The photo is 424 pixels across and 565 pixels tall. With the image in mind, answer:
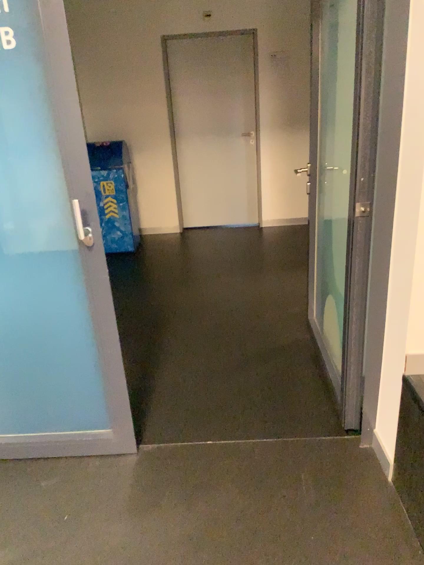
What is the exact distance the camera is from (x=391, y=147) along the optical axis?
1.54m

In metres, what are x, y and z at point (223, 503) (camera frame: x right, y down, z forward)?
(0.04, 0.85, 1.76)

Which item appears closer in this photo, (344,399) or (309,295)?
(344,399)

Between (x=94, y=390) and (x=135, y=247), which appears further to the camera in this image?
(x=135, y=247)

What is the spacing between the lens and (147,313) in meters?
3.46

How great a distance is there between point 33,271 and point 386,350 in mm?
1357

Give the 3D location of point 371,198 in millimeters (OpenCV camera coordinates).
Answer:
(559, -272, 1648)

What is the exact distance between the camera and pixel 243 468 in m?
1.93

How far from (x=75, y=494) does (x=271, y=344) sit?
1.47 meters

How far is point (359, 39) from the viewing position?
60.2 inches

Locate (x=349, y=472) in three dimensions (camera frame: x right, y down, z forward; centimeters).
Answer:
(54, 77, 186)

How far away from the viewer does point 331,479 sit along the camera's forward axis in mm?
1838

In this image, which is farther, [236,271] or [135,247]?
[135,247]

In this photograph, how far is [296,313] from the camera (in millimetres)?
3299

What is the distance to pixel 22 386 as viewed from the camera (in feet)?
6.57

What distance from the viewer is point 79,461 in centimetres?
202

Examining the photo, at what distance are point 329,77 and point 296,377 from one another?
1583 millimetres

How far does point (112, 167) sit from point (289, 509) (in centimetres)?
368

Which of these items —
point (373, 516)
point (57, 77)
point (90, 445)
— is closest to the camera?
point (57, 77)

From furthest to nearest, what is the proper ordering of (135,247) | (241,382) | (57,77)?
(135,247) > (241,382) > (57,77)

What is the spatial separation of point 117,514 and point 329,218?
1790mm

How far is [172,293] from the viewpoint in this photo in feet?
12.4

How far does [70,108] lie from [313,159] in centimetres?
142
